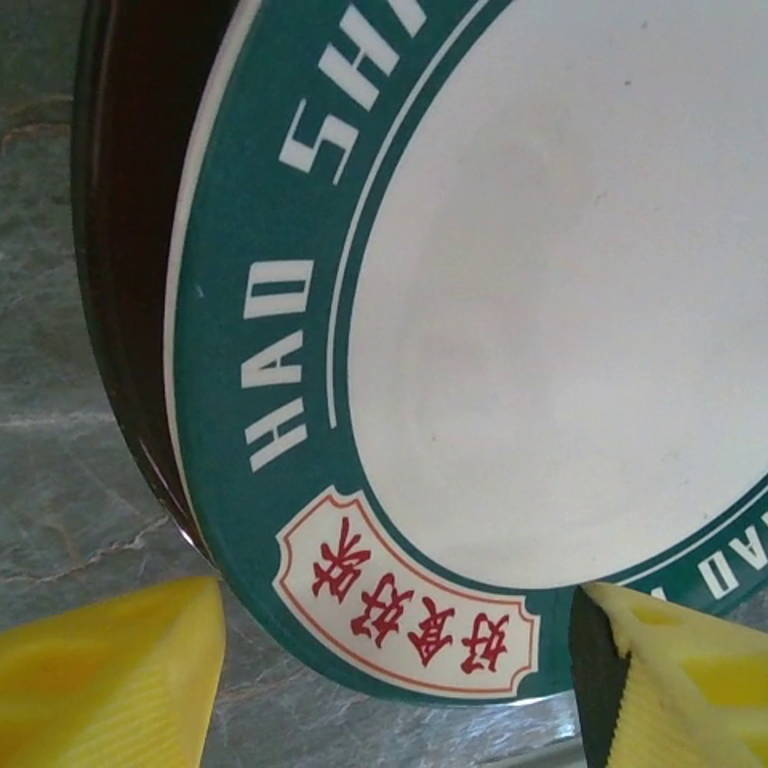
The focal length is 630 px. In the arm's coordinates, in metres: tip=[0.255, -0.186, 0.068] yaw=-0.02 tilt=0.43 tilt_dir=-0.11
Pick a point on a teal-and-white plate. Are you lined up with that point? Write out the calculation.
Teal-and-white plate: at (535, 312)
Spot straight below the gripper: (353, 546)
Error right in the picture ≈ 0.040 m
Error up in the picture ≈ 0.033 m
Picture right, in the arm's axes = (cos(yaw), sin(yaw)) = (cos(-0.02), sin(-0.02)) = (1.000, -0.020)
Picture up, in the arm's axes = (-sin(yaw), cos(yaw)) = (0.020, 1.000)
Move = error right × picture right + error up × picture up = 0.040 × (1.000, -0.020) + 0.033 × (0.020, 1.000) = (0.041, 0.032) m
New position = tip + move = (0.255, -0.186) + (0.041, 0.032) = (0.296, -0.154) m
Length of the move = √(0.041² + 0.032²) = 0.052 m
Lined up (within 0.02 m)? 0.052 ≥ 0.02, so no
